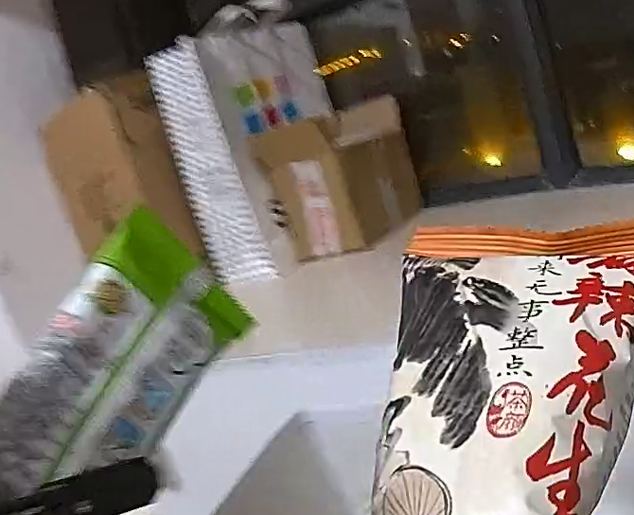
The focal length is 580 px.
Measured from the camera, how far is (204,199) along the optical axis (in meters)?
0.888

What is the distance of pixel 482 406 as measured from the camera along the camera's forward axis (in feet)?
0.283

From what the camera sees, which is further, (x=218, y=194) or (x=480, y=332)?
(x=218, y=194)

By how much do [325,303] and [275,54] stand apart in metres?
0.510

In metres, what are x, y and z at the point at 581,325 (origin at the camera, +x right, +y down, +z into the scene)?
(0.044, 0.010, 0.091)

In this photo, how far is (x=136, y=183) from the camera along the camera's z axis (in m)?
0.844

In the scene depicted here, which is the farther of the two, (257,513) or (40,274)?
(40,274)

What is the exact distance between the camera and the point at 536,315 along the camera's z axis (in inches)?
3.68

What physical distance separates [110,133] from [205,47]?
0.182 meters

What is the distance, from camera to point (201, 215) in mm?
902

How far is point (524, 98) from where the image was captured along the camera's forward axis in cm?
87.7

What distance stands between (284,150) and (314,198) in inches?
3.33

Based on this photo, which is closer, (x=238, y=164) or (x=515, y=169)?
(x=238, y=164)

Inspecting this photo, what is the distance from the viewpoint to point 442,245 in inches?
4.70

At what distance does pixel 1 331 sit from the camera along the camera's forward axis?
2.953ft

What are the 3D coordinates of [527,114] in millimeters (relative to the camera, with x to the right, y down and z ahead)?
(319, -246, 883)

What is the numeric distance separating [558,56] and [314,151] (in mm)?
401

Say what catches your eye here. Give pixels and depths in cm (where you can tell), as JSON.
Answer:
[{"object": "green snack bag", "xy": [124, 343]}, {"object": "white snack bag", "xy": [502, 504], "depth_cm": 7.6}]
